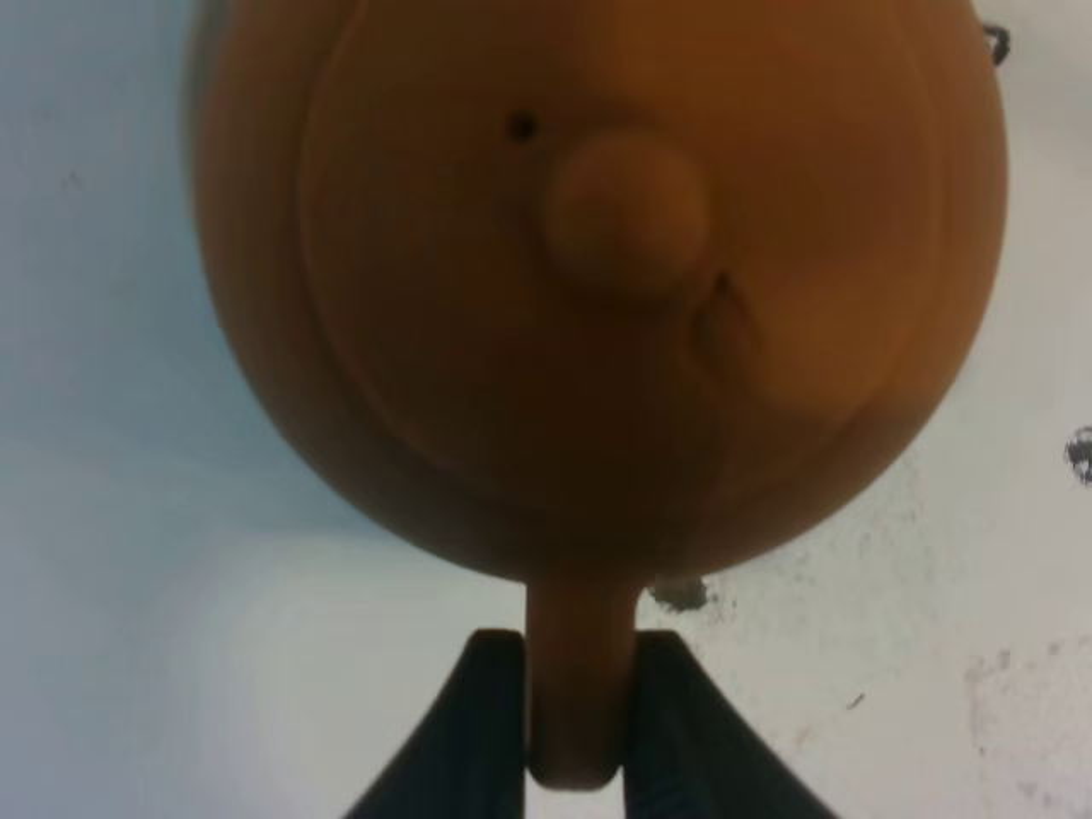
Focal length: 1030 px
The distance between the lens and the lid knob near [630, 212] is 9.4 centimeters.
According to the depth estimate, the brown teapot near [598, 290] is 9.6 centimeters from the camera.
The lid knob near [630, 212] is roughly 1.5 centimeters across.
